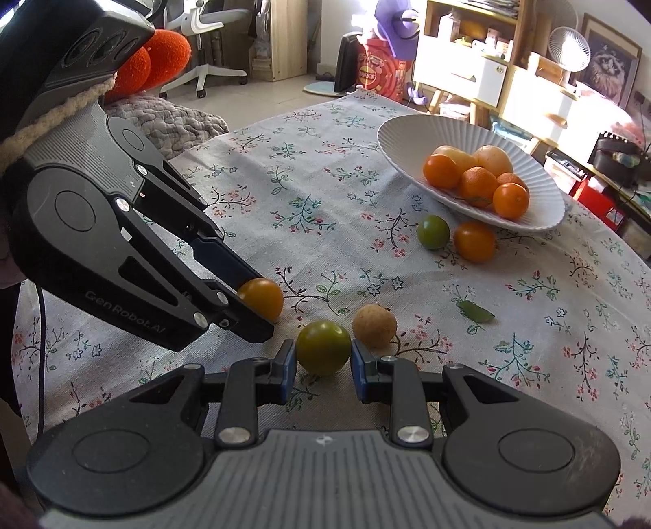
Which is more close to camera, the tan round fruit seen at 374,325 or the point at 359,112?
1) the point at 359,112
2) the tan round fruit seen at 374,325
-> 2)
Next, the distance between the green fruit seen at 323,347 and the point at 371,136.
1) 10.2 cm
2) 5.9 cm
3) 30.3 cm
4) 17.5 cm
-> 3)
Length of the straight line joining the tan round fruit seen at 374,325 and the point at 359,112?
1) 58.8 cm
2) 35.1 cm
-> 2)
